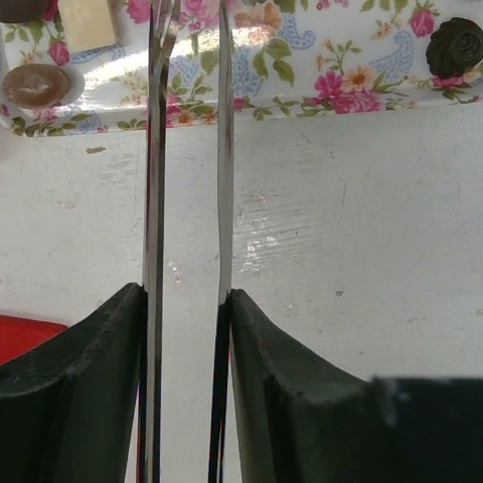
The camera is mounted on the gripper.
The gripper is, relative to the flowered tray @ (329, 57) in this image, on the left.
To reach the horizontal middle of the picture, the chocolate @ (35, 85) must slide right.
